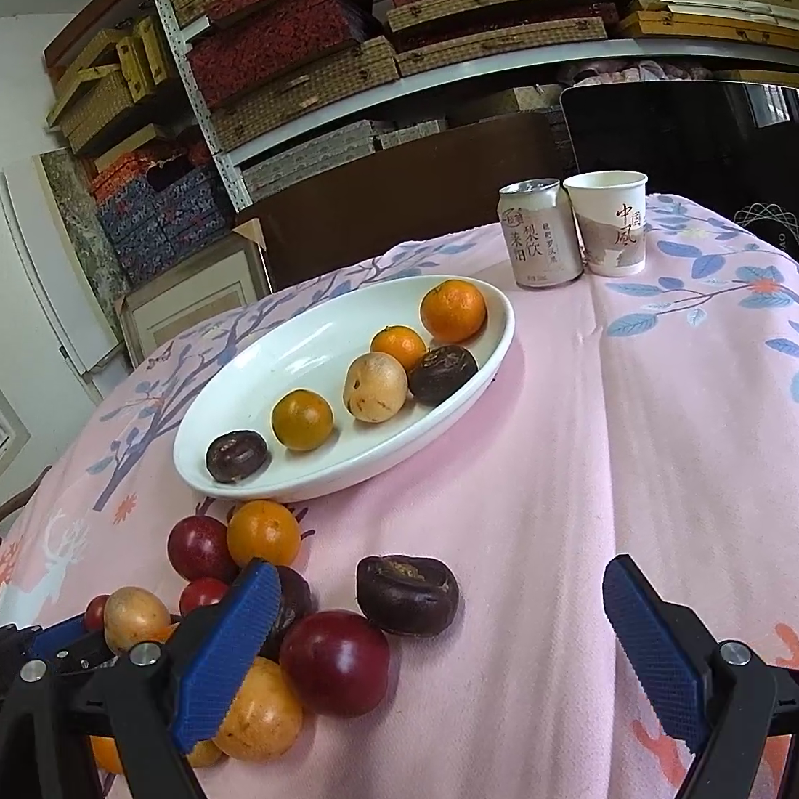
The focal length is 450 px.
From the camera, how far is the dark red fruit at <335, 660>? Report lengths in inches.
5.3 in
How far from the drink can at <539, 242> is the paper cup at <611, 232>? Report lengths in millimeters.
62 mm
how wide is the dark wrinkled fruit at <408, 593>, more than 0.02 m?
Yep
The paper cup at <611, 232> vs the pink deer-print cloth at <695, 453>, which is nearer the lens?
The pink deer-print cloth
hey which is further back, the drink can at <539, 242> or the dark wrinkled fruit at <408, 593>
The drink can
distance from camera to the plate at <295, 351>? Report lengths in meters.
0.386 m
